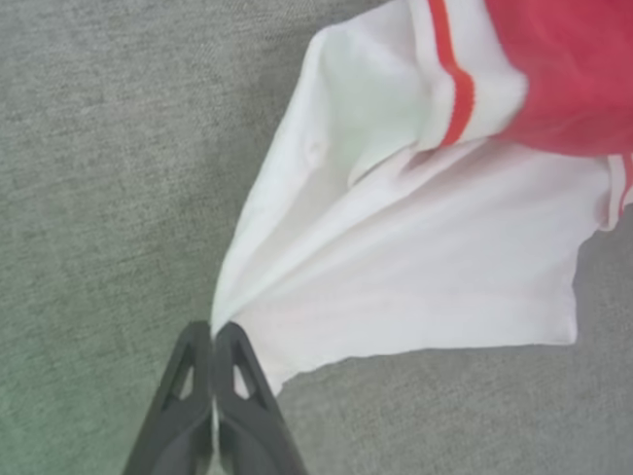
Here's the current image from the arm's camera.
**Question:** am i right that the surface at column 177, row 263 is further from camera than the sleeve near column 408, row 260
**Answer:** no

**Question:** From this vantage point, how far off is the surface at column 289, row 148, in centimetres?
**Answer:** about 12.6 cm

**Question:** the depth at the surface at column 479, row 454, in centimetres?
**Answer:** about 17.1 cm

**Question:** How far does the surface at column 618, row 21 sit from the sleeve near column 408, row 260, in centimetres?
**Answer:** about 9.5 cm

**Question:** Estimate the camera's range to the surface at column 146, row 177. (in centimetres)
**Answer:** about 12.4 cm

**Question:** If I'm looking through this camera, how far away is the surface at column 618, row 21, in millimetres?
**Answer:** about 160 mm

